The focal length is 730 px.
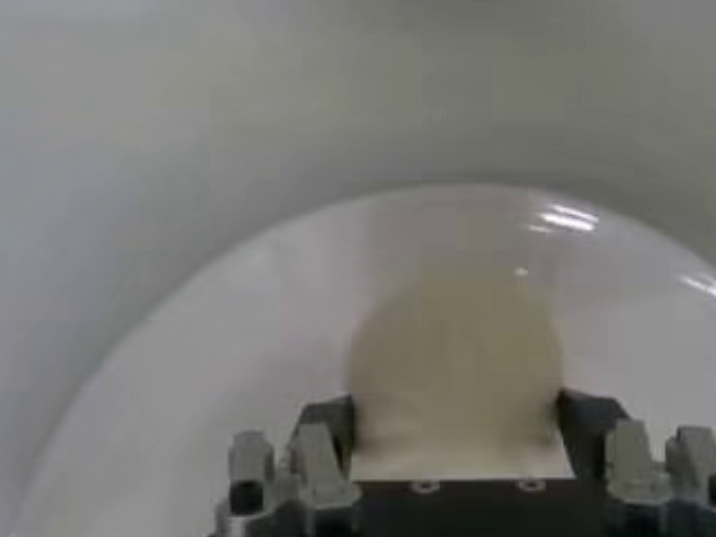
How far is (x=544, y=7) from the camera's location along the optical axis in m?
0.282

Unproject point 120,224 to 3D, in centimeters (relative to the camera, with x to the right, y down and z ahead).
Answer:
(-8.6, -1.6, 27.6)

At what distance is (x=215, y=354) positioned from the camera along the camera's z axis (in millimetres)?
256

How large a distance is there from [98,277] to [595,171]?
0.193 m

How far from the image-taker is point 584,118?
282 mm

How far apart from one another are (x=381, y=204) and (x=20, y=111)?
137mm

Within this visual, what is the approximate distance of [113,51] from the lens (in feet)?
0.908

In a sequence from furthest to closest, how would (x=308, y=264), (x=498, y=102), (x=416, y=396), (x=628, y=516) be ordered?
1. (x=498, y=102)
2. (x=308, y=264)
3. (x=416, y=396)
4. (x=628, y=516)

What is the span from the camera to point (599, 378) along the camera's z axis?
270mm

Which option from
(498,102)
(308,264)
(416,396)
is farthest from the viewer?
(498,102)

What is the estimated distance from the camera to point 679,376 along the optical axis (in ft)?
0.875

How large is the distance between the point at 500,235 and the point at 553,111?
0.199 feet

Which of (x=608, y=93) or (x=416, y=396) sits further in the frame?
(x=608, y=93)

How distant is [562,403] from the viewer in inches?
8.90

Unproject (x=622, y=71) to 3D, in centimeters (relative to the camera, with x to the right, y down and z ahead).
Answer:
(10.7, -7.9, 28.2)

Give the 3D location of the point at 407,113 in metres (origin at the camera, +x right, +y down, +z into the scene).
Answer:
(0.020, -0.060, 0.280)

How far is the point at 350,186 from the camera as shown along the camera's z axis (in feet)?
0.914

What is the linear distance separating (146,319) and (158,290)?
0.027 m

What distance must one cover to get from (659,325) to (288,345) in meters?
0.137

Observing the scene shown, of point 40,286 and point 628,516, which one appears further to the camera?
point 40,286

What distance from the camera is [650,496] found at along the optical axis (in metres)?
0.149

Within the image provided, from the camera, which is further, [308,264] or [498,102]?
[498,102]

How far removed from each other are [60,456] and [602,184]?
0.218m
